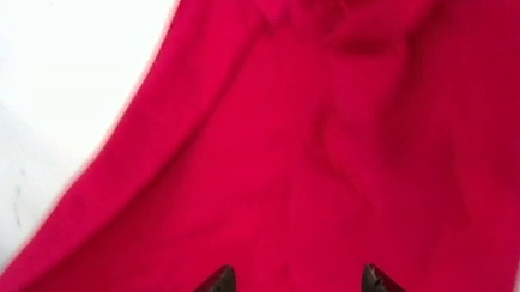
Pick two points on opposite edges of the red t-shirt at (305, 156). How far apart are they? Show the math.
Physical span ≈ 24.2 cm
Endpoints: (154, 61), (513, 288)
Span in the image = sqrt((513 - 154)^2 + (288 - 61)^2) = 425 px
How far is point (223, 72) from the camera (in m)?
0.279
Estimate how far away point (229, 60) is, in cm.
27.6
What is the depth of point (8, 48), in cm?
38.0
